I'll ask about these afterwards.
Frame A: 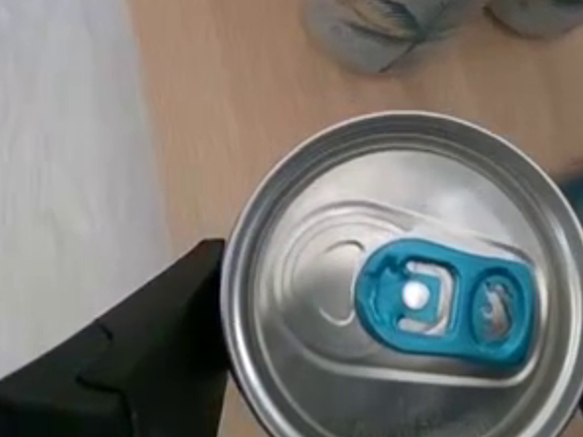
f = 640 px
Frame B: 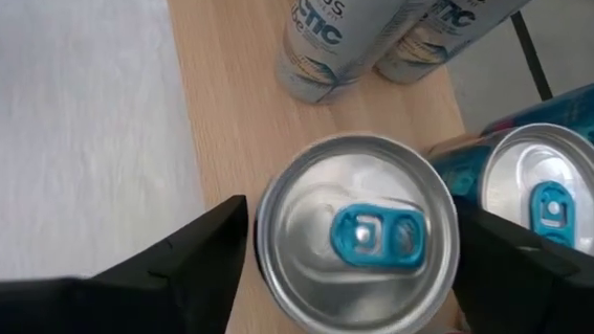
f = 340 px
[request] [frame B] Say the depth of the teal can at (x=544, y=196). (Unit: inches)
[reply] The camera is 4.0 in from the teal can at (x=544, y=196).
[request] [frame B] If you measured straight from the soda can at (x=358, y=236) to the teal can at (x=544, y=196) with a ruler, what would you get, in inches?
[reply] Roughly 2.5 in in a straight line.
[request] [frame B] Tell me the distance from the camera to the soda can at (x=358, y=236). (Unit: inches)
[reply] Maybe 3.3 in.
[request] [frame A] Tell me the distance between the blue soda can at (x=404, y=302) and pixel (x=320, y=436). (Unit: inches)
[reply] ~0.8 in
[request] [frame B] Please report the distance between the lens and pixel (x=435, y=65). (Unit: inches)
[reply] Maybe 8.5 in.
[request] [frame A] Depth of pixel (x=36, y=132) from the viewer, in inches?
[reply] I'd estimate 14.2 in.
